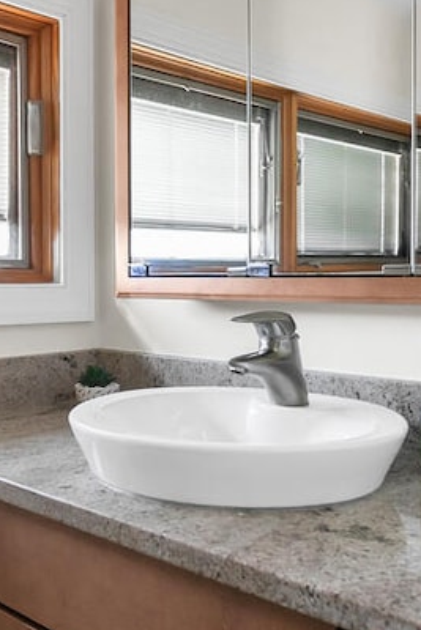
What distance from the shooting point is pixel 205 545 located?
794 mm

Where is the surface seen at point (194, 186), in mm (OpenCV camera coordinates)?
(-35, -250, 1515)

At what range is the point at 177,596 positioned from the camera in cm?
84

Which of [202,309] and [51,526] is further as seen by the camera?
[202,309]

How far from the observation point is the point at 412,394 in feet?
4.14

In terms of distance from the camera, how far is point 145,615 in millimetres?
868

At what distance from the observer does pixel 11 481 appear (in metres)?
1.01

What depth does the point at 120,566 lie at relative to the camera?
89 centimetres

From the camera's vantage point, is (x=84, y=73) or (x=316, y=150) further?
(x=84, y=73)

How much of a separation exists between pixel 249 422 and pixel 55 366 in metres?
0.56

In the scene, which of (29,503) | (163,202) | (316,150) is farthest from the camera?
(163,202)

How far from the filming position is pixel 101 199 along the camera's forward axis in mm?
1733

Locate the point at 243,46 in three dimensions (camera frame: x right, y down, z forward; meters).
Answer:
(0.05, -0.49, 1.42)

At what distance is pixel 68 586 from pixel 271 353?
457 millimetres

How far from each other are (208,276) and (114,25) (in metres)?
0.61

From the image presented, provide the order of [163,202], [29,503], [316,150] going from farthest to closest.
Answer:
1. [163,202]
2. [316,150]
3. [29,503]

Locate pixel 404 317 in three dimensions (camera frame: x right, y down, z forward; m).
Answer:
(0.30, 0.00, 1.29)

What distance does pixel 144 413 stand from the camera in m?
1.21

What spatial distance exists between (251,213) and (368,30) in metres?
0.36

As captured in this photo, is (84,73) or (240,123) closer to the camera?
(240,123)

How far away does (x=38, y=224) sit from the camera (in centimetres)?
169

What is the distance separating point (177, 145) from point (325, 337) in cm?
48

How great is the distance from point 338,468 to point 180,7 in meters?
1.01
